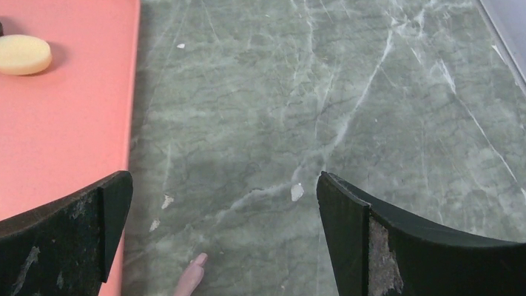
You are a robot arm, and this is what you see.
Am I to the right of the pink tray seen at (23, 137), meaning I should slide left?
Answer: Yes
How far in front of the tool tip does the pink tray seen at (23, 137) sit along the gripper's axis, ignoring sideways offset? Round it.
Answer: Roughly 0.04 m.
